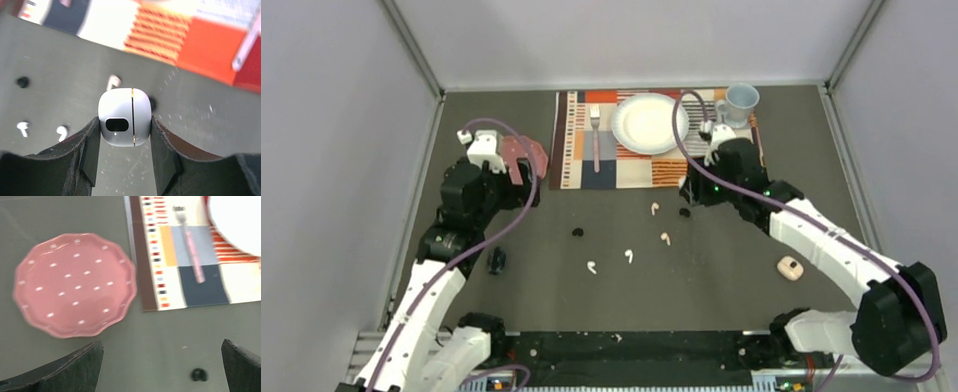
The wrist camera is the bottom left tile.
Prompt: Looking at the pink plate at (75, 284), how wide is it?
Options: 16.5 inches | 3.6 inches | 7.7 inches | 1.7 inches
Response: 7.7 inches

